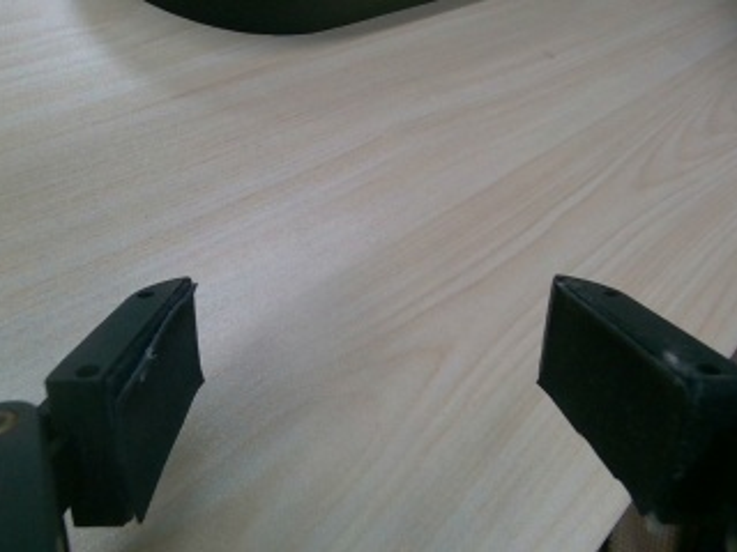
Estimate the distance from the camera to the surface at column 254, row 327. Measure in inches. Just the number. 5.5
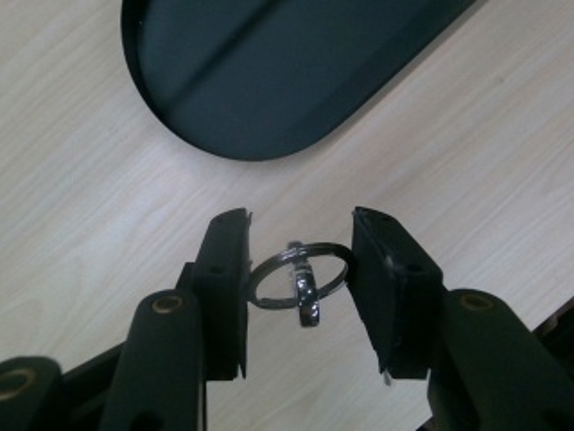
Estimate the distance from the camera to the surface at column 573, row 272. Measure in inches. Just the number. 11.2
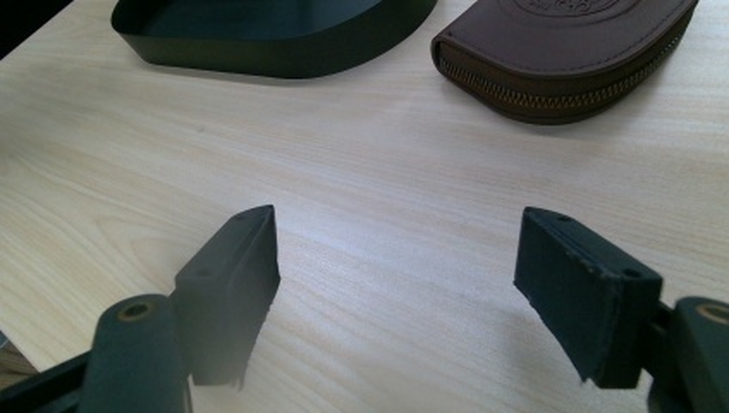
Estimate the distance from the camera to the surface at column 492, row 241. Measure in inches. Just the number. 5.7
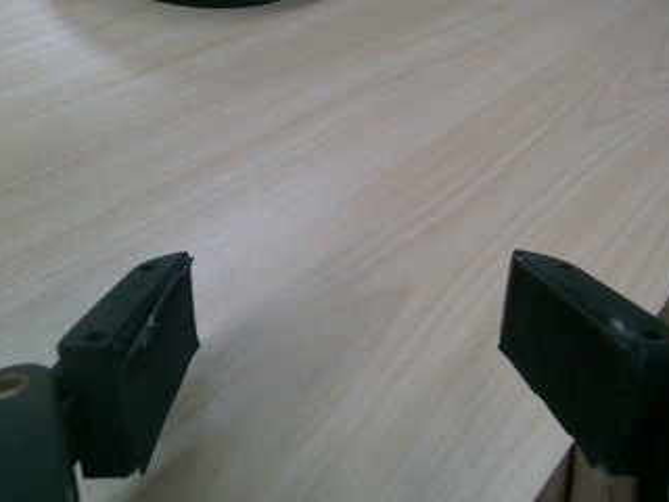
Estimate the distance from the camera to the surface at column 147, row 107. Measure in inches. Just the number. 6.1
